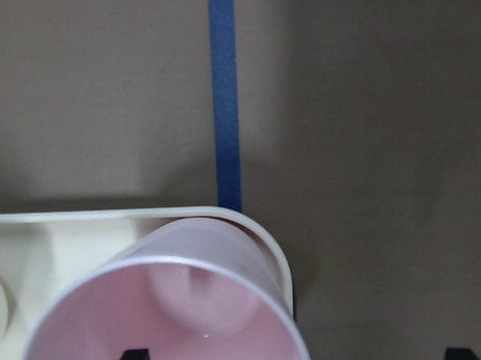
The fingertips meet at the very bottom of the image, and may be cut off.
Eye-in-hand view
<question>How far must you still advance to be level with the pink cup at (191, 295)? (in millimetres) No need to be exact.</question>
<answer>48 millimeters</answer>
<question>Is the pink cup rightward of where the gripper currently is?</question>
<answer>Nope</answer>
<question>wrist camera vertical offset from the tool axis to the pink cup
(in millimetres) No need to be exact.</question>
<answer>Up: 5 millimeters</answer>
